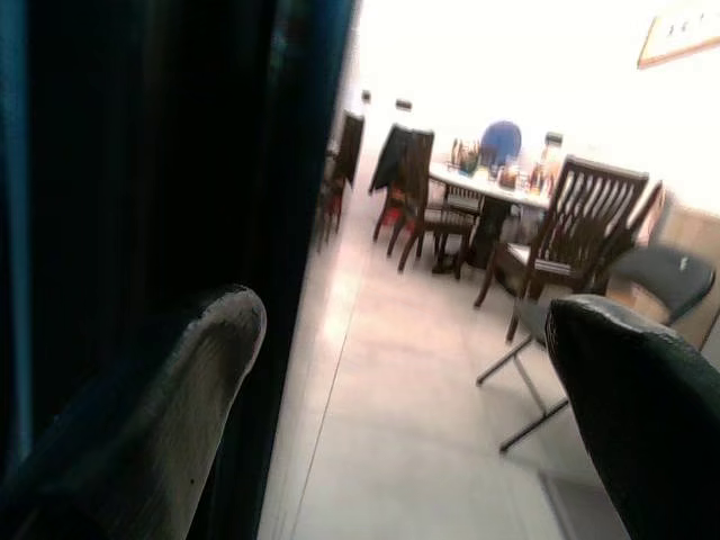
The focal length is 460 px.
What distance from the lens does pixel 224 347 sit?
0.270 feet

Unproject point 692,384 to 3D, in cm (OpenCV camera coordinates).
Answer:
(4.6, 1.7, 6.3)

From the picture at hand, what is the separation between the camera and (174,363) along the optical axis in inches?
2.54

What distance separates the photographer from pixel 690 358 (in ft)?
0.222

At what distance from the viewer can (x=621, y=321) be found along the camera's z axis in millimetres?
79

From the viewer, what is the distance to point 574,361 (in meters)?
0.090

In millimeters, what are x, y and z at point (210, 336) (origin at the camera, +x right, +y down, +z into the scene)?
(-25, 12, 75)

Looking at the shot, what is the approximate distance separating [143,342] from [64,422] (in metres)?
0.015

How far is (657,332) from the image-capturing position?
7.3 cm

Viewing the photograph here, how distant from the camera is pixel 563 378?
0.316 ft

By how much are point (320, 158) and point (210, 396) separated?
0.068 metres

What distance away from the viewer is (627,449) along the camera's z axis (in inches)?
2.87

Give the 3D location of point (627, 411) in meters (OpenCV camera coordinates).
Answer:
(0.043, 0.024, 0.073)

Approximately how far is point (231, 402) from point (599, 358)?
0.232ft

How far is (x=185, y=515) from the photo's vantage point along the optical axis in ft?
0.233

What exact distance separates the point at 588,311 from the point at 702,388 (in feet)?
0.084
